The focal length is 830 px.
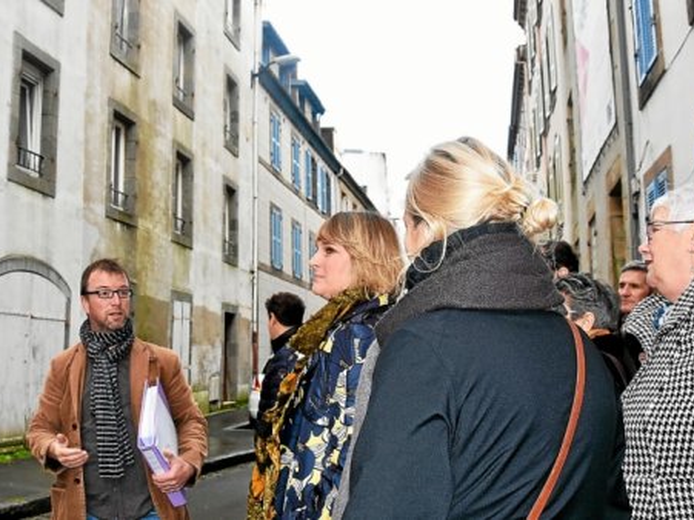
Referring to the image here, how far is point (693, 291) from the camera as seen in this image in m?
2.25

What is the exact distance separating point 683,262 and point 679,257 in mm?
19

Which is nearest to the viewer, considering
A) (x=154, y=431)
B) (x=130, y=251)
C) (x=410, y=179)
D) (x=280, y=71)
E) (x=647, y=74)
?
(x=410, y=179)

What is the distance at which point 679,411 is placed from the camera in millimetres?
2063

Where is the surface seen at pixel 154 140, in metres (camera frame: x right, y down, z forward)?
(-3.67, -2.28, 15.60)

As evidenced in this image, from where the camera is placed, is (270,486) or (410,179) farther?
(270,486)

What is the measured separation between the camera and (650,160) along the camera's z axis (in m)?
9.19

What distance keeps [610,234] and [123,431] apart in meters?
9.68

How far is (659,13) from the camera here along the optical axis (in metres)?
8.56

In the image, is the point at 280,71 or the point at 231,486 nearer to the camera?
the point at 231,486

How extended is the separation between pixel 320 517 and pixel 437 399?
113 centimetres

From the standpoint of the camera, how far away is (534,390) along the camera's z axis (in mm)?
1509

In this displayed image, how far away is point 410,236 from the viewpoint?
1.76 metres

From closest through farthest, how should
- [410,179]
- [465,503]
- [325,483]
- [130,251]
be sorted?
[465,503] → [410,179] → [325,483] → [130,251]

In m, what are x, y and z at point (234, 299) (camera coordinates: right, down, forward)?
(-2.73, 0.95, 20.00)

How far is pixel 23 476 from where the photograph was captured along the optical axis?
8.98 m

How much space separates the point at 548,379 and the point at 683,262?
106 cm

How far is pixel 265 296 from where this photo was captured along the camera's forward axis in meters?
22.4

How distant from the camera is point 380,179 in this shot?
49014 mm

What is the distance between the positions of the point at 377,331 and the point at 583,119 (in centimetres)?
1247

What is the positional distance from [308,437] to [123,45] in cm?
1339

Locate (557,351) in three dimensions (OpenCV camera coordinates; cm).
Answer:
(40, 17, 160)
